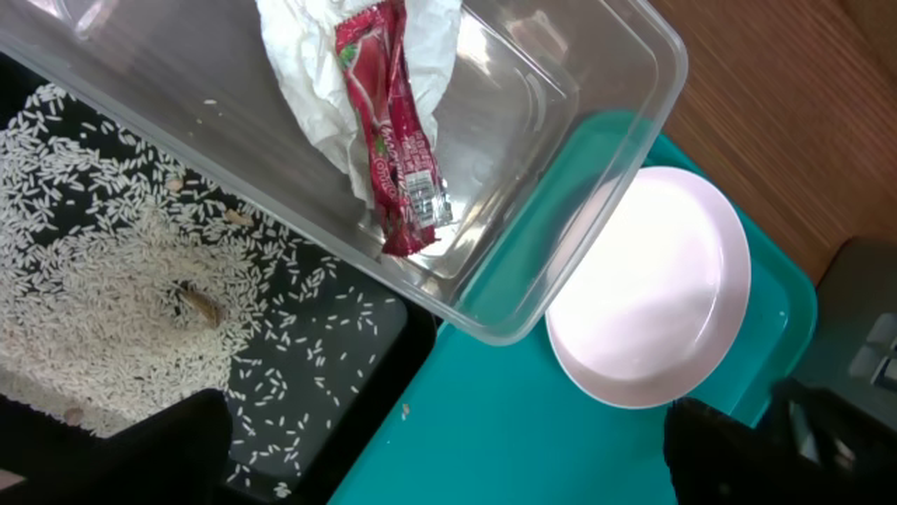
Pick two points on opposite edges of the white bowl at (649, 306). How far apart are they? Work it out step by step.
Physical size ~ 18.4 cm
Edges: (594, 396), (725, 198)
Apparent size = sqrt((725 - 594)**2 + (396 - 198)**2) = 237 px
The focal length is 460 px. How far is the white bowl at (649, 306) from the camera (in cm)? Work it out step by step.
Distance from the camera = focal length * physical size / apparent size = 460 * 18.4 / 237 = 35.7 cm
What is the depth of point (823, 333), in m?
0.402
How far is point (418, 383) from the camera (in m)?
0.322
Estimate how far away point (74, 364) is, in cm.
26.0
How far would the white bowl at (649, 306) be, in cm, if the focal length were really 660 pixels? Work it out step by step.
Distance from the camera = focal length * physical size / apparent size = 660 * 18.4 / 237 = 51.2 cm
